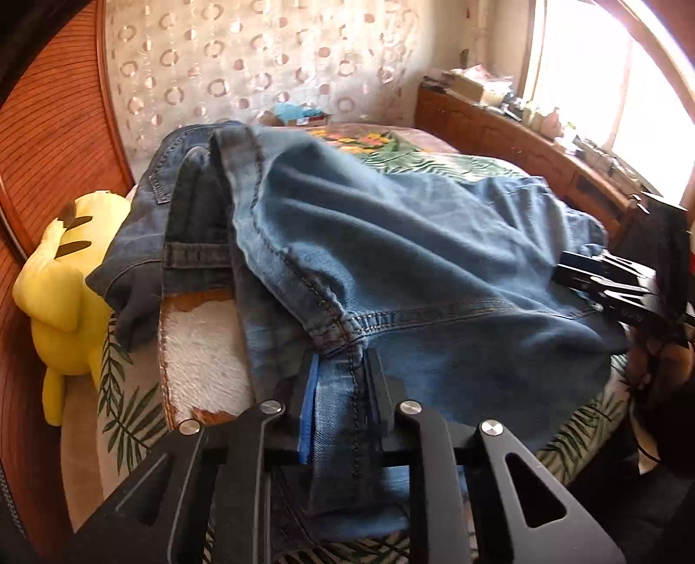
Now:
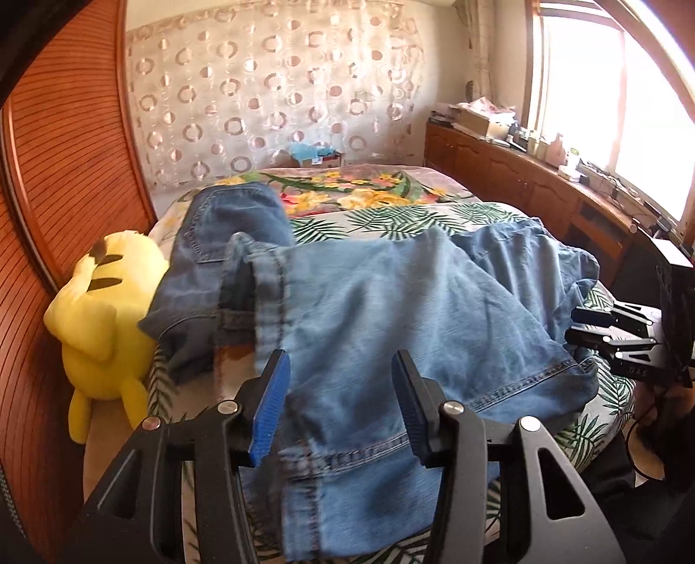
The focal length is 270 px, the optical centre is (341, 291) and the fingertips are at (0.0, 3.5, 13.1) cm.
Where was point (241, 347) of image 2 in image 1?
[195, 294]
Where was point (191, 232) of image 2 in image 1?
[155, 174]
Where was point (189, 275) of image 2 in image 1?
[147, 219]
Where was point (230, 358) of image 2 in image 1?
[177, 309]
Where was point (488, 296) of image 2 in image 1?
[500, 239]
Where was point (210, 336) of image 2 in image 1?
[158, 283]
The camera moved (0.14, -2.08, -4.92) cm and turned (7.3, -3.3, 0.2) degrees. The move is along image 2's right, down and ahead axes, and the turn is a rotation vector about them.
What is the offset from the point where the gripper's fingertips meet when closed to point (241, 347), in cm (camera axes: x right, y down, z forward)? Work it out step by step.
In image 1: (195, 294)
Lens distortion: too large to triangulate
Depth by eye ≈ 17.1 cm
Right of the camera ≈ -6.8 cm
Down from the camera ≈ 3.8 cm
Offset = (right, down, depth) - fingertips = (-6.8, 3.8, 17.1) - (0.0, 3.5, 13.1) = (-6.8, 0.3, 4.0) cm
If I closed now, would that point be between the fingertips? no
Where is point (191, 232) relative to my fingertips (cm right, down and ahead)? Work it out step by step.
In image 1: (155, 174)
Lens distortion: too large to triangulate
Depth by eye ≈ 29.1 cm
Right of the camera ≈ -18.7 cm
Down from the camera ≈ -7.4 cm
Offset = (right, down, depth) - fingertips = (-18.7, -7.4, 29.1) - (0.0, 3.5, 13.1) = (-18.7, -10.9, 16.0) cm
If I closed now, would that point be between the fingertips? no
